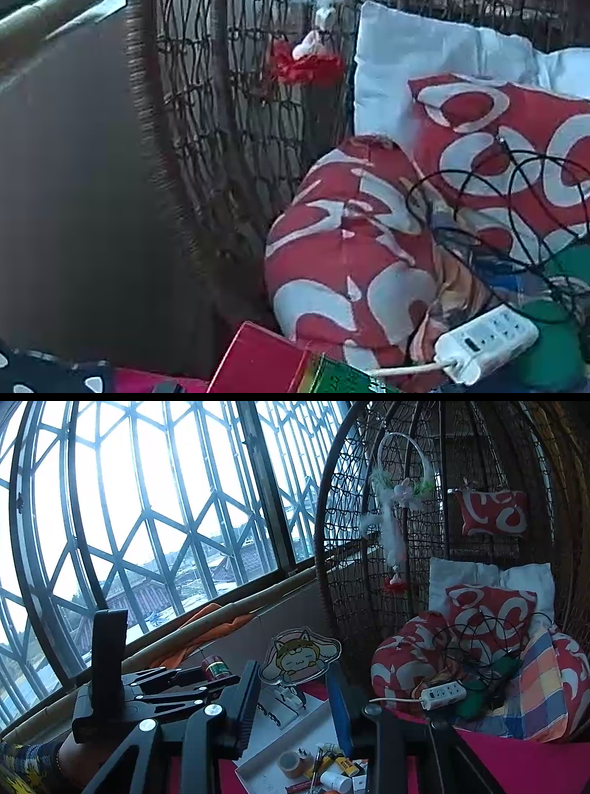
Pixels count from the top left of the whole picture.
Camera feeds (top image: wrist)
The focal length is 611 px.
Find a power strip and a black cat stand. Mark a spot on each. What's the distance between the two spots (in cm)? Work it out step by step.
Power strip: pixel (486, 345), depth ~ 57.8 cm
Black cat stand: pixel (56, 391), depth ~ 42.1 cm
Gap across the image ~ 36.4 cm
Depth gap = 57.8 - 42.1 = 15.7 cm
Total distance = sqrt(gap across the image**2 + depth gap**2) = sqrt(36.4**2 + 15.7**2) = 39.6 cm
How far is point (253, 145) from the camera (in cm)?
71.4
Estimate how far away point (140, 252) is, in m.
0.913
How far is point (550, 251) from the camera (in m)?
0.836
